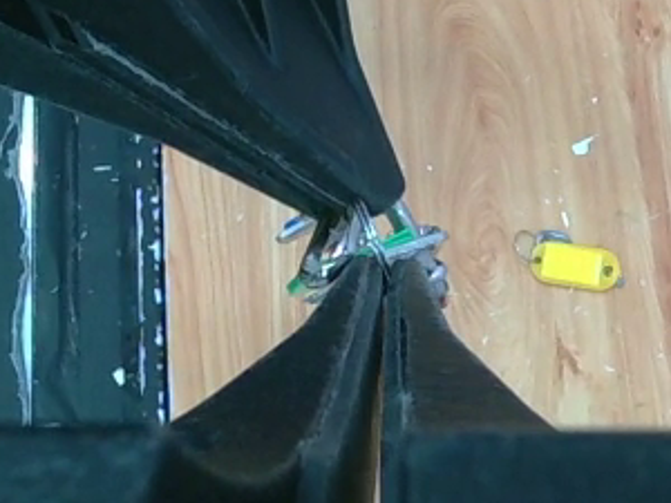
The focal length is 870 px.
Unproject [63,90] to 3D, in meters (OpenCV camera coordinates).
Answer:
(-0.038, -0.023, 0.125)

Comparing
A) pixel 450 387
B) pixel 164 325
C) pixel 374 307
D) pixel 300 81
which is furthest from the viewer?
pixel 164 325

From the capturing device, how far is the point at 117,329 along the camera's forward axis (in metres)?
0.45

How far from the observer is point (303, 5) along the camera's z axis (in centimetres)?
15.1

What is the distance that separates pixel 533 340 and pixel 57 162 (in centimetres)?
26.3

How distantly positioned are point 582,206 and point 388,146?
330mm

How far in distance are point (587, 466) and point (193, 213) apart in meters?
0.43

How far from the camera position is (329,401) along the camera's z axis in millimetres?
88

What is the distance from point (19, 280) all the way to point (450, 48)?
0.834 feet

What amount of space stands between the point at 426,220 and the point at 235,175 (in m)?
0.32

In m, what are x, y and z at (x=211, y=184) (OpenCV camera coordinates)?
(-0.063, -0.036, 0.460)

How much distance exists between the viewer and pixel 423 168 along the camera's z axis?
0.47 meters

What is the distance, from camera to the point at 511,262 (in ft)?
1.51

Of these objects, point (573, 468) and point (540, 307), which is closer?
point (573, 468)

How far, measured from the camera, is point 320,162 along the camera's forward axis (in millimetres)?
142

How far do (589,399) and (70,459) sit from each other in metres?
0.45

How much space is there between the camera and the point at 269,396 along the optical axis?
3.52 inches

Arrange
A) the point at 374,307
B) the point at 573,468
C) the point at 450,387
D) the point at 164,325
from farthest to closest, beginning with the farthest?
the point at 164,325, the point at 374,307, the point at 450,387, the point at 573,468

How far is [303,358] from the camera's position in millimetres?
100

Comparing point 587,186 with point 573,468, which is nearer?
point 573,468

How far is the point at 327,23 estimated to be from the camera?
0.15 m

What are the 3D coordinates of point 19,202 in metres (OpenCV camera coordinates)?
(-0.158, -0.026, 0.453)

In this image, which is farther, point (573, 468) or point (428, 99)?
point (428, 99)
